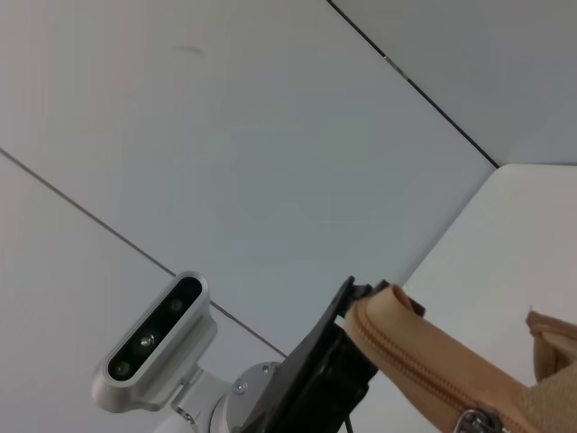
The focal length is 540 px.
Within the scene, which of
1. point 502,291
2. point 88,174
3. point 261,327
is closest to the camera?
point 502,291

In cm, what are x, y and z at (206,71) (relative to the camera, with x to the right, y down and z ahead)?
(-11.0, -18.2, 68.2)

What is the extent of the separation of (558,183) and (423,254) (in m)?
0.212

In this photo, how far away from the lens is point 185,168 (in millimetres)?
691

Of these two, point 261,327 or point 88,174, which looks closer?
point 88,174

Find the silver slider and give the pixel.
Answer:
(471, 420)

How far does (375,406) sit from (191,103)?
16.88 inches

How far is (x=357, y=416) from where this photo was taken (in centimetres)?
66.1

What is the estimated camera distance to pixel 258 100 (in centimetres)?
70.3

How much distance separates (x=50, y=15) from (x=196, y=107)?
190 mm

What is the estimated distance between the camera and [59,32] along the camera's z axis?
25.04 inches

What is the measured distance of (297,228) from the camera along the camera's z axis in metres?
0.739

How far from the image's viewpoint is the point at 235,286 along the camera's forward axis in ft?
2.392

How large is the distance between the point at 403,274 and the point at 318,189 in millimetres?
177

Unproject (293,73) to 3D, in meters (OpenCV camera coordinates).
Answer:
(-0.002, -0.187, 0.710)

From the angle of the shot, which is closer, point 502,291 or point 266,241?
point 502,291

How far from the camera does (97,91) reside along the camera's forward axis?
655 millimetres

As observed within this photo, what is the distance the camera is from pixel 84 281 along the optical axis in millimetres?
682
